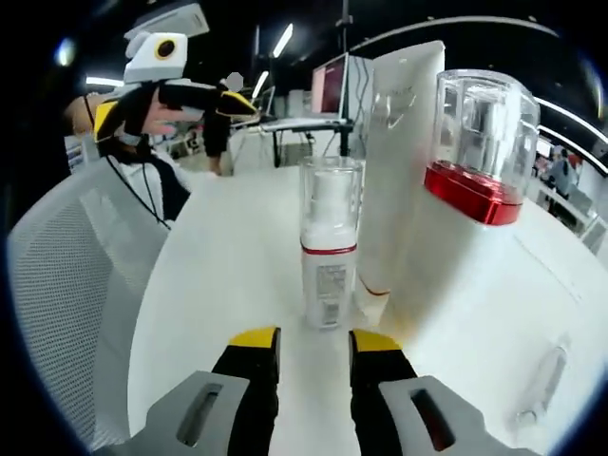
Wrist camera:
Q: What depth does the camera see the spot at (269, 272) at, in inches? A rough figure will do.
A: 8
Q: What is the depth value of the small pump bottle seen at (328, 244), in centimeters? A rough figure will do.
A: 10
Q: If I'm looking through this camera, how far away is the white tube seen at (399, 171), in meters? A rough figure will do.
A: 0.09
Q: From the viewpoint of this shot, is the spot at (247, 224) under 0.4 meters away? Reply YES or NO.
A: YES.
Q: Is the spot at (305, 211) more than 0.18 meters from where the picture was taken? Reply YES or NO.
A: NO.
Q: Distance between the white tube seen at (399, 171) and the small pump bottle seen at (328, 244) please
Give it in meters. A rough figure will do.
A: 0.05
